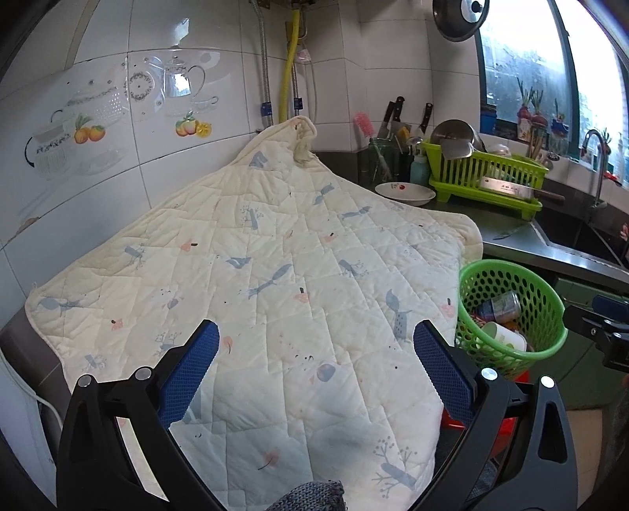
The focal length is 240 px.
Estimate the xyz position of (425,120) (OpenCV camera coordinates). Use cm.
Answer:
(43.5, -53.4, 78.7)

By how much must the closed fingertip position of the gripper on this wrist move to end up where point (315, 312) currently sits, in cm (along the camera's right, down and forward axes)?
(-0.2, 4.2, 18.6)

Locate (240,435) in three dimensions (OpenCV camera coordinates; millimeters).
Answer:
(-72, 171, 173)

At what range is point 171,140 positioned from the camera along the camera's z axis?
394 mm

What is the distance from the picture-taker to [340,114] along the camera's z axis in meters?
0.751

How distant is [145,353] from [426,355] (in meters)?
0.338

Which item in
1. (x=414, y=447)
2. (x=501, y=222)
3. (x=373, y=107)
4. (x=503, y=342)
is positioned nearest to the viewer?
(x=414, y=447)

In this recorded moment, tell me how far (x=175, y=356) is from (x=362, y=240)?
16.77 inches

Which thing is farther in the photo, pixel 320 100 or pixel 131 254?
pixel 320 100

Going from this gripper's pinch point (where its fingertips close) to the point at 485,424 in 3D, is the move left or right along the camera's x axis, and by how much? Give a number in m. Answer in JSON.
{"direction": "right", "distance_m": 0.046}

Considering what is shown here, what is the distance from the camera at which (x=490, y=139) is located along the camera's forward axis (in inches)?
27.50

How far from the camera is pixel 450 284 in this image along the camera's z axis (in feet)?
1.116

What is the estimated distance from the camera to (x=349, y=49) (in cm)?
62.9

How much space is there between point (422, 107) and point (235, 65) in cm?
71.2

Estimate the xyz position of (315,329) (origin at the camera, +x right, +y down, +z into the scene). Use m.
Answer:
(-0.002, 0.093, 0.290)

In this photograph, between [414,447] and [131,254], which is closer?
[414,447]

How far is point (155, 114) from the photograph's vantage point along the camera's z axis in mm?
341

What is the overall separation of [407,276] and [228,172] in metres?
0.440

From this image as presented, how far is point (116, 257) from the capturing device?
0.312m

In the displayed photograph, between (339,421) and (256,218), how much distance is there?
1.378ft

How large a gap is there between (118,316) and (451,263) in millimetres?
581

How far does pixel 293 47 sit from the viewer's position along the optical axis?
19.73 inches

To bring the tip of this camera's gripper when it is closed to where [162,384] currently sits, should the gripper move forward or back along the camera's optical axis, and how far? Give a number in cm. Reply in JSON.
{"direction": "back", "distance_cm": 7.0}

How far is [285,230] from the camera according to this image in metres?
0.529

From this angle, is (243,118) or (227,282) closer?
(227,282)

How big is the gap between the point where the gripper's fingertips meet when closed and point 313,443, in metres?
0.140

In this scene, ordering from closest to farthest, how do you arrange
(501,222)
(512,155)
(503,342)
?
(503,342) → (501,222) → (512,155)
